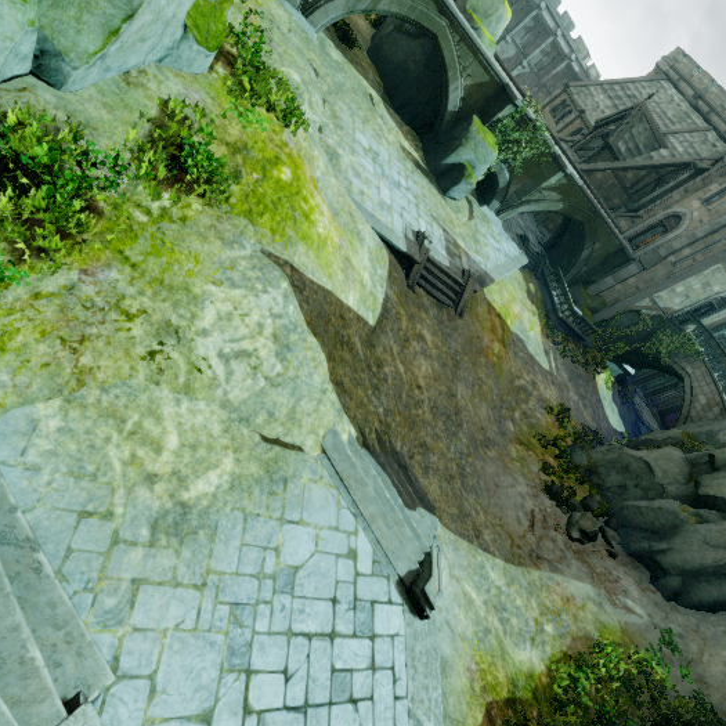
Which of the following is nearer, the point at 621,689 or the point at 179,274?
the point at 179,274

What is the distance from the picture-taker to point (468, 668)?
10.6 meters

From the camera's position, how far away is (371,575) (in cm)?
899

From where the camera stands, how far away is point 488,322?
2105cm

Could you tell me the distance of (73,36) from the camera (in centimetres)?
695

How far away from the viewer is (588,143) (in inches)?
1301

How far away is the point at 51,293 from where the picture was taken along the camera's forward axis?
6775 mm

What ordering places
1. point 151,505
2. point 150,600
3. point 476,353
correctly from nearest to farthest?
point 150,600 < point 151,505 < point 476,353

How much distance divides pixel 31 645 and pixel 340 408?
6.36m

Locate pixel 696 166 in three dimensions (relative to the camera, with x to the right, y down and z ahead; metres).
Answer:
(24.28, -14.30, 29.84)

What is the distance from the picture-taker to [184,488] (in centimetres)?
725

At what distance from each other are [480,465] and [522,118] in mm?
17422

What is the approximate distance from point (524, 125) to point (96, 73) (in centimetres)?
2014

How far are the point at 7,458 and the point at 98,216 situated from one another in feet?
12.7

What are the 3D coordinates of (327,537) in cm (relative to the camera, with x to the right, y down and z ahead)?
(-65, 329, 866)

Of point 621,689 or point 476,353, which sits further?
point 476,353

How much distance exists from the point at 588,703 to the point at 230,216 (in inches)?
578

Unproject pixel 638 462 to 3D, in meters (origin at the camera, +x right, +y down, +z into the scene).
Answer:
(12.48, 4.48, 19.39)

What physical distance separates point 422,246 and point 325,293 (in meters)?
7.29

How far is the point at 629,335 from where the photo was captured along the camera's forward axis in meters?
30.3

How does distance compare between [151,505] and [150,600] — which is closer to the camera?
[150,600]

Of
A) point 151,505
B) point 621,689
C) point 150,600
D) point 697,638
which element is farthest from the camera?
point 697,638

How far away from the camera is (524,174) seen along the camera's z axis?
78.6 ft
